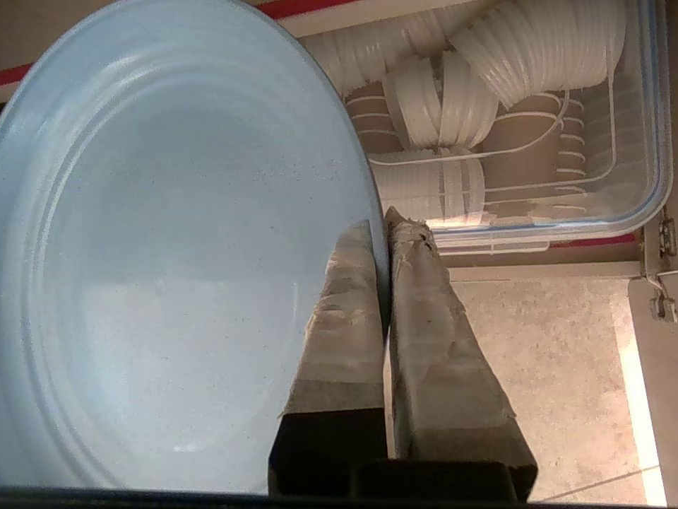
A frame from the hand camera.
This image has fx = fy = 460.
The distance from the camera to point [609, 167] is 33 cm.
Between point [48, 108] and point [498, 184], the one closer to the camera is point [48, 108].
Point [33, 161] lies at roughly 20 cm from the camera.
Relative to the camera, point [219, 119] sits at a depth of 17 cm.
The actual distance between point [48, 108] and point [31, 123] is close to 1 cm.
